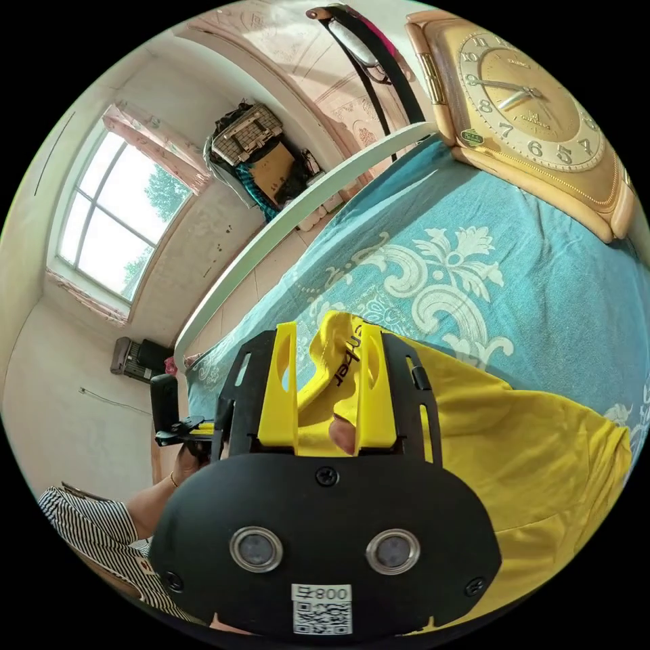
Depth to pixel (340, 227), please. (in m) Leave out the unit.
0.384
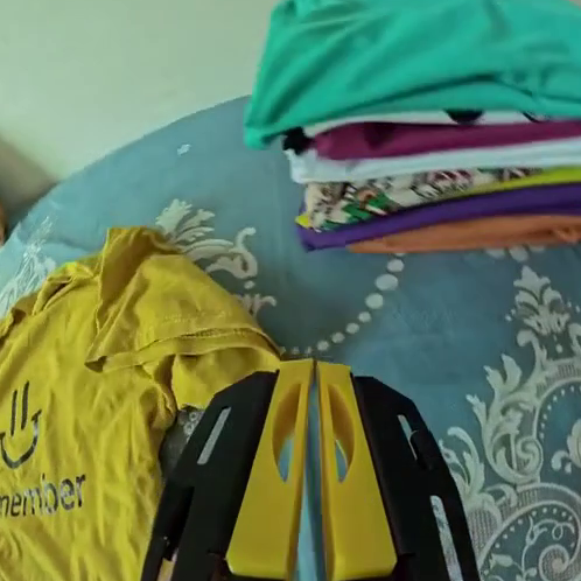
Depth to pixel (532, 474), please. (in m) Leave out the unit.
0.173
